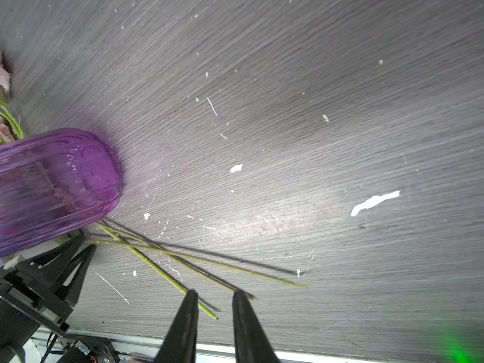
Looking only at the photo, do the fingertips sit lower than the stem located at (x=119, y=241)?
yes
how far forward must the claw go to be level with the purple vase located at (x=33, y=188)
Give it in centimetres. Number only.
10.5
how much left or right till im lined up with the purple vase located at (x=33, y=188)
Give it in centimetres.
16.9 left
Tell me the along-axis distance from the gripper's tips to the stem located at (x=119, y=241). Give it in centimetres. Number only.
16.7
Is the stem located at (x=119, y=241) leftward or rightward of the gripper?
left
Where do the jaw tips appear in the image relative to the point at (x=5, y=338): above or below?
above
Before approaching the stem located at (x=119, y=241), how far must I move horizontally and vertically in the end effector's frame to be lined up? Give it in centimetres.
14.0 left; 11.4 down
